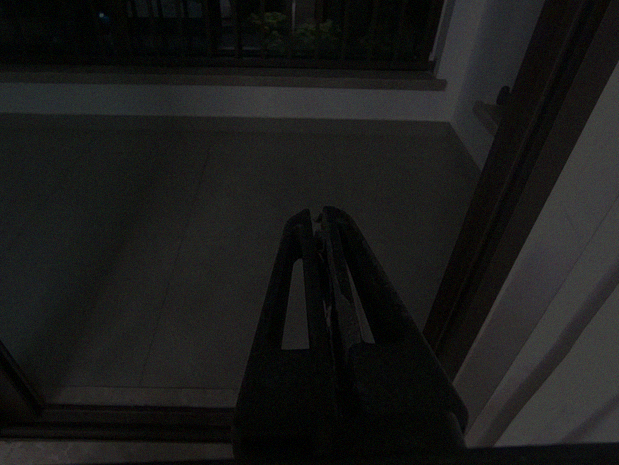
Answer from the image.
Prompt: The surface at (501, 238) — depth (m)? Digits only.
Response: 0.7

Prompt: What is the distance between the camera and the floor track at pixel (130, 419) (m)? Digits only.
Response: 1.0

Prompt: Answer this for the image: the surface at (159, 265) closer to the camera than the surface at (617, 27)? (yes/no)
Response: No

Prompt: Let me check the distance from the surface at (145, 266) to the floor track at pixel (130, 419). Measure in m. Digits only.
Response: 0.5

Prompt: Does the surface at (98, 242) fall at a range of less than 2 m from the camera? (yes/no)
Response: Yes

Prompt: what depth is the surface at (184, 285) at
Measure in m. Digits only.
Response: 1.3

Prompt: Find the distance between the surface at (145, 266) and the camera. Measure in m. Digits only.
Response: 1.3

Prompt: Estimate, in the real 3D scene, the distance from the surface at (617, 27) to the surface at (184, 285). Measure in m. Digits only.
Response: 1.1

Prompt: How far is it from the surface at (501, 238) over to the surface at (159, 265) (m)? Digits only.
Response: 1.0

